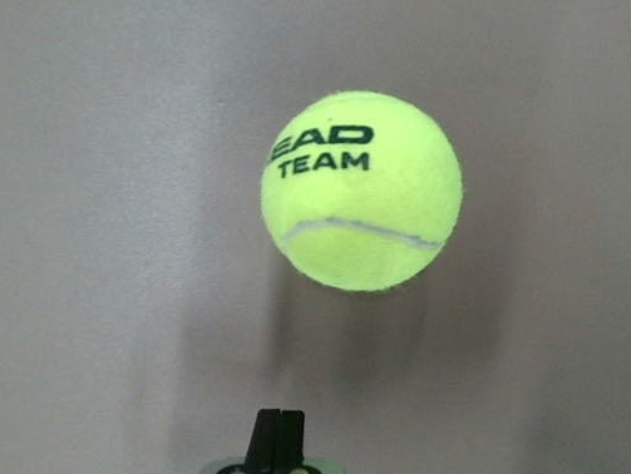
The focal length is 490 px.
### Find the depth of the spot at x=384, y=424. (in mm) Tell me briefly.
From the lens, the spot at x=384, y=424 is about 202 mm away.

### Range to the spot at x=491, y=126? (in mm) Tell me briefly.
The spot at x=491, y=126 lies at roughly 199 mm from the camera.

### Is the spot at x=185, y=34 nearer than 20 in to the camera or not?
Yep

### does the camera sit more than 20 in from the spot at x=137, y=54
Nope

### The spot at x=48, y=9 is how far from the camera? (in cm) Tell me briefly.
The spot at x=48, y=9 sits 18.2 cm from the camera.

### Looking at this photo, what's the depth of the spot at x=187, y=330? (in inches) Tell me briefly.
From where the picture was taken, the spot at x=187, y=330 is about 7.6 in away.

